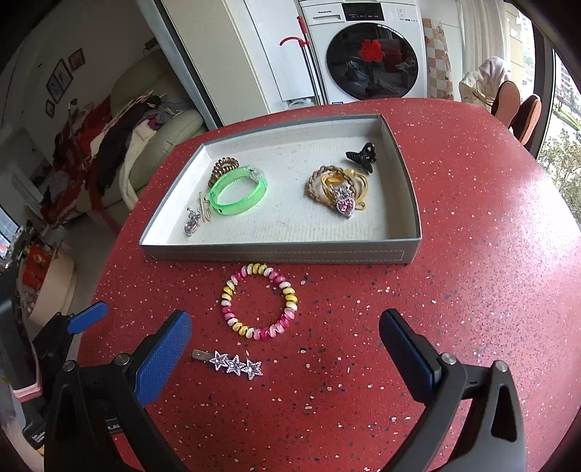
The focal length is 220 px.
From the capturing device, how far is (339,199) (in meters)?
0.204

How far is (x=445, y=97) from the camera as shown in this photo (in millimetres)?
817

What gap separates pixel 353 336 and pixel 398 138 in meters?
0.271

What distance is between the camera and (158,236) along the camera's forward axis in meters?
0.257

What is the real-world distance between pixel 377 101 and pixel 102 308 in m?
0.547

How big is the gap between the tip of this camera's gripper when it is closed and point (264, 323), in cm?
5.5

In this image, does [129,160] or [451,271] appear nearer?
[451,271]

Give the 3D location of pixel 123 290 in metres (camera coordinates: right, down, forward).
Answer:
(-0.228, 0.060, 0.253)

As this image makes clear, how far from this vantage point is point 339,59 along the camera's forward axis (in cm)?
81.2

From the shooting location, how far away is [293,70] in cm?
94.9

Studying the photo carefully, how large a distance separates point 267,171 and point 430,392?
283 millimetres

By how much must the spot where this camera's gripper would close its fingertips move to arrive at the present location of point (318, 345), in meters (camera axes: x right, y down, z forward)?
(0.024, 0.036, 0.024)

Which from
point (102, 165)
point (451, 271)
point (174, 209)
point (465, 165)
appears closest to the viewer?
point (451, 271)

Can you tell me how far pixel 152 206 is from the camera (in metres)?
0.350

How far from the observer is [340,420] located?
0.117m

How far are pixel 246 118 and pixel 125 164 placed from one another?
634mm

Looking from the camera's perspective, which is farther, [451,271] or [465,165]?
[465,165]

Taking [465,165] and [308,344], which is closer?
[308,344]

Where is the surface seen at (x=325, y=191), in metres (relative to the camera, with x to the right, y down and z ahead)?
(0.042, -0.058, 0.220)

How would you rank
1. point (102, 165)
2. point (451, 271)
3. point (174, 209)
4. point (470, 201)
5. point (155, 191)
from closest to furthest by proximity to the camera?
point (451, 271) < point (470, 201) < point (174, 209) < point (155, 191) < point (102, 165)

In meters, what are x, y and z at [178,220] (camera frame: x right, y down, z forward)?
(-0.146, -0.038, 0.284)

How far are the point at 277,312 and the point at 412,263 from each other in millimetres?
120

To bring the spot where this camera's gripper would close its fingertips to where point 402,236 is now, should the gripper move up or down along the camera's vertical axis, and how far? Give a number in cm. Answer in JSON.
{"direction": "up", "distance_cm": 4.7}

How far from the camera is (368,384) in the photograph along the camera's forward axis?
0.127m

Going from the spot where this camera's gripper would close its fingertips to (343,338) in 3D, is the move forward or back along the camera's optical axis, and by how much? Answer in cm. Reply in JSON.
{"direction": "forward", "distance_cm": 2.2}

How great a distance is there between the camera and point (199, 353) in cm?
16.4

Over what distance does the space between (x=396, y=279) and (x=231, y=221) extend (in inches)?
7.13
